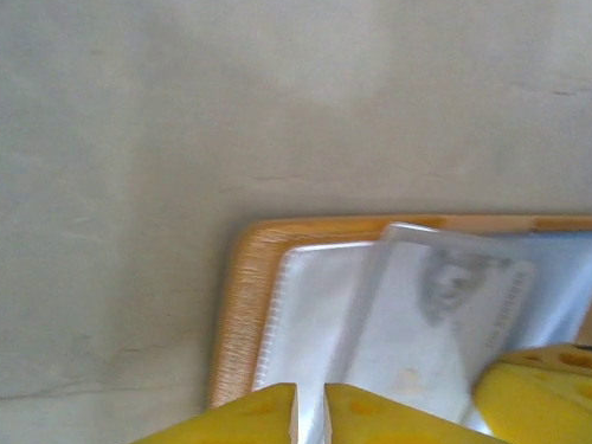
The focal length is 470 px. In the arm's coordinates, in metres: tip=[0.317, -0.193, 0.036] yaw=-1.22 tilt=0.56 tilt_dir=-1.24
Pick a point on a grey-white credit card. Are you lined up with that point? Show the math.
Grey-white credit card: pixel (444, 303)
Spot straight below the gripper: (263, 350)
Error right in the picture ≈ 0.053 m
Error up in the picture ≈ -0.003 m
Picture right, in the arm's axes = (cos(yaw), sin(yaw)) = (cos(-1.22), sin(-1.22)) = (0.344, -0.939)
Picture up, in the arm's axes = (-sin(yaw), cos(yaw)) = (0.939, 0.344)
Move = error right · picture right + error up · picture up = 0.053 · (0.344, -0.939) + (-0.003) · (0.939, 0.344) = (0.015, -0.051) m
Goal = tip + move = (0.317, -0.193) + (0.015, -0.051) = (0.332, -0.244) m
Distance to move = √(0.015² + (-0.051)²) = 0.053 m
Lined up (within 0.02 m)? 0.053 ≥ 0.02, so no
